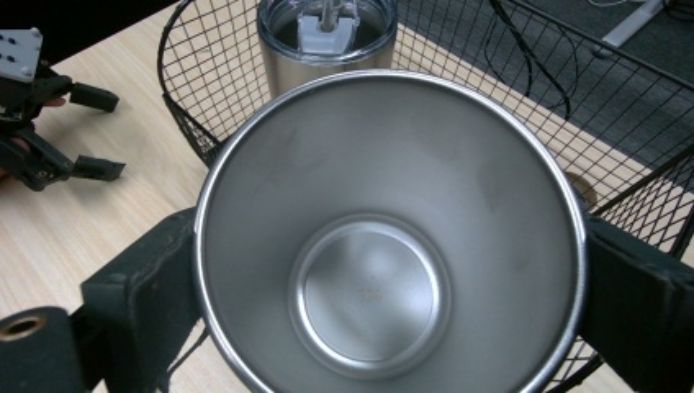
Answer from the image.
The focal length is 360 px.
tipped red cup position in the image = not visible
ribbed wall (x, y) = not visible
